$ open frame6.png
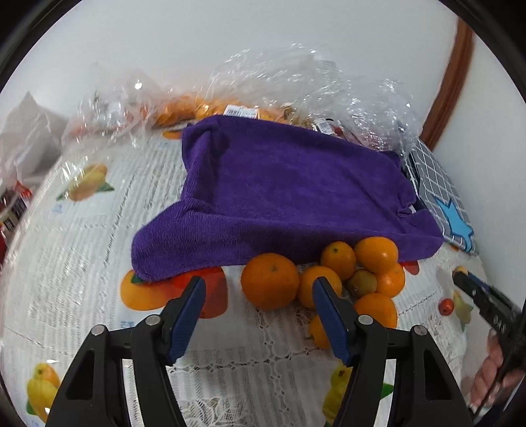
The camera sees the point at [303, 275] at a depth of 14.3 centimeters.
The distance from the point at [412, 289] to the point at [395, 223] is 9.4 centimeters.
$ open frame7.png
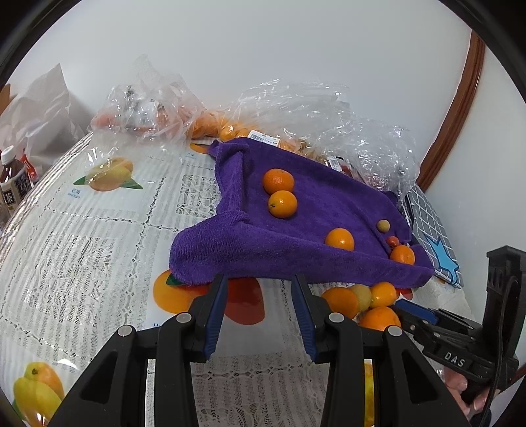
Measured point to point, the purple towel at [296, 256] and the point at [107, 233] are 16.3 centimeters apart.
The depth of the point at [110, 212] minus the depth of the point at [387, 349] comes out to 9.8 centimeters.
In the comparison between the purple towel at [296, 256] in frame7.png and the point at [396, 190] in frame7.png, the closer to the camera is the purple towel at [296, 256] in frame7.png.
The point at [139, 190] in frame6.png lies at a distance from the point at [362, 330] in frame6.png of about 22.3 centimeters.
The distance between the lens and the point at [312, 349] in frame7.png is 6.8 centimeters.
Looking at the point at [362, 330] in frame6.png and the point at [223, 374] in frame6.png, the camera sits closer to the point at [362, 330] in frame6.png.
